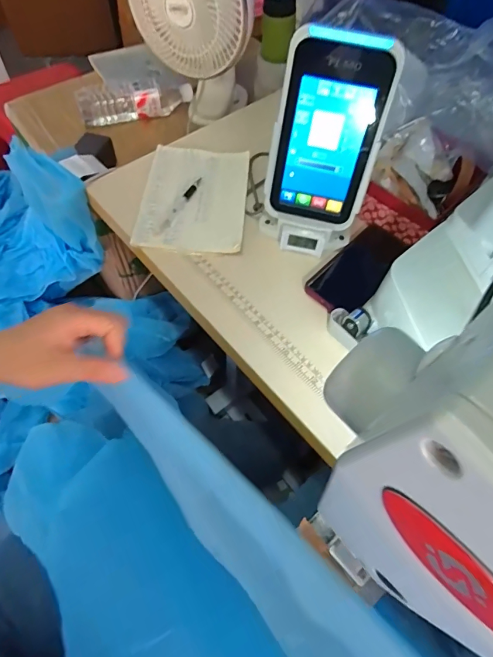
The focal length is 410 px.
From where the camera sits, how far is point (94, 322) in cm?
33.8

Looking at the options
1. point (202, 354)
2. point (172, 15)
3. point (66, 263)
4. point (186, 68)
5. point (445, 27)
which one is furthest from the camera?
point (202, 354)

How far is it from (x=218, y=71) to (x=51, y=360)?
63.4cm

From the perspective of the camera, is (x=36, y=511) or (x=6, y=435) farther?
(x=6, y=435)

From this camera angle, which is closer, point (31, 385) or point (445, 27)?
point (31, 385)

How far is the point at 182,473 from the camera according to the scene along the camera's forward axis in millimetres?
323

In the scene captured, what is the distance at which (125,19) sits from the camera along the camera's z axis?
156.9 centimetres

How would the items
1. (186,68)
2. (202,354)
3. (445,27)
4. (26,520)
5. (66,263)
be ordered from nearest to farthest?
(26,520), (445,27), (186,68), (66,263), (202,354)

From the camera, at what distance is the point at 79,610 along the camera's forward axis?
1.246 ft

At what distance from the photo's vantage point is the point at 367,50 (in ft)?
1.456

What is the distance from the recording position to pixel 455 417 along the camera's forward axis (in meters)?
0.088

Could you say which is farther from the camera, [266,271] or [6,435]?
[6,435]

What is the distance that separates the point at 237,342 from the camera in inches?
25.04

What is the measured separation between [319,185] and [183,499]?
428 millimetres

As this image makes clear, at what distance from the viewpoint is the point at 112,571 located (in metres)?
0.401

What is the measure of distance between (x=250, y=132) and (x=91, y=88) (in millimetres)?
327

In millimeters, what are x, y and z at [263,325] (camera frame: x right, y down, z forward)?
(22, -4, 534)

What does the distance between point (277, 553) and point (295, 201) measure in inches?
17.39

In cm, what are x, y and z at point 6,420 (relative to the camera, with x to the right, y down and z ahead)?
(-47.5, 18.3, 81.3)

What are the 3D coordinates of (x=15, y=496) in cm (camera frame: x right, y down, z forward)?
(-30.8, 22.4, 54.8)

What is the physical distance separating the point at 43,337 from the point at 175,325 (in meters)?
0.638

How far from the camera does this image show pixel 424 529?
0.379 ft

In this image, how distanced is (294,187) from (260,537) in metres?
0.438
